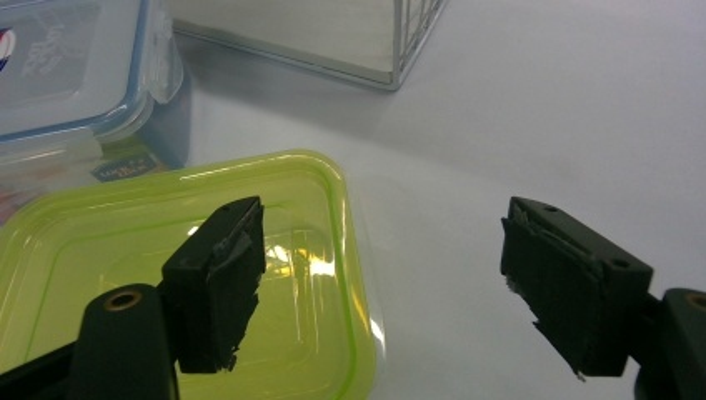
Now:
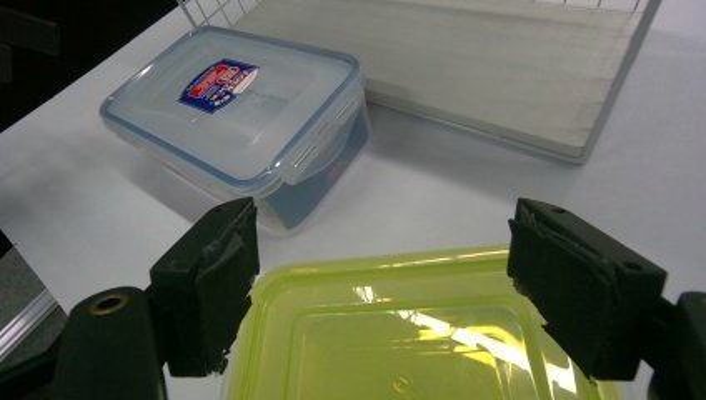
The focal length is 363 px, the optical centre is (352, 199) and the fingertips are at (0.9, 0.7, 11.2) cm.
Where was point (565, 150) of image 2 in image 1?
[376, 77]
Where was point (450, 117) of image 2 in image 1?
[272, 49]
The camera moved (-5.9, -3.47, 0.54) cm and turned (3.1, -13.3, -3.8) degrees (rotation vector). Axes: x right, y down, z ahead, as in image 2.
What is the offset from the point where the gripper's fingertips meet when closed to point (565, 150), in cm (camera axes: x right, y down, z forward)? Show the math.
Match in image 1: (376, 77)
Lens distortion: small
Without the rotation = (376, 77) rotated by (-3.1, 13.3, 3.8) degrees = (470, 98)
Parallax in x = 470 - 565 = -95 px
Pixels from centre = 470 - 352 = 118 px
Depth = (focal length × move right - pixels from centre × move ahead) / parallax = (363 × (-5.9) - 118 × 0.54) / (-95) = (-2141.7 - 63.72) / (-95) = -2205.42 / (-95) = 23.2 cm
Right of the camera = (x - centre x) × depth / focal length = (565 - 352) × 23.2 / 363 = 13.6 cm
Down from the camera = (y - centre y) × depth / focal length = (150 - 199) × 23.2 / 363 = -3.1 cm
Offset = (right, down, depth) - fingertips = (13.6, -3.1, 23.2) - (0.9, 0.7, 11.2) = (12.7, -3.8, 12.0) cm
Between the fingers? no
